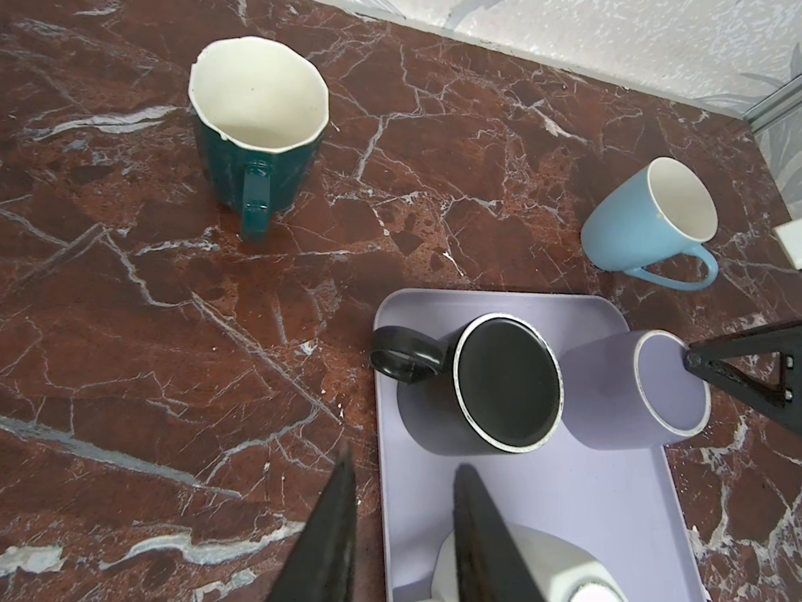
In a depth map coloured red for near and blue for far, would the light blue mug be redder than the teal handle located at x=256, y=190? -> no
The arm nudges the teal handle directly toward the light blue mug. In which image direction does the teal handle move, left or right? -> right
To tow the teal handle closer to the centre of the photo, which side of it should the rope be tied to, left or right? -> right
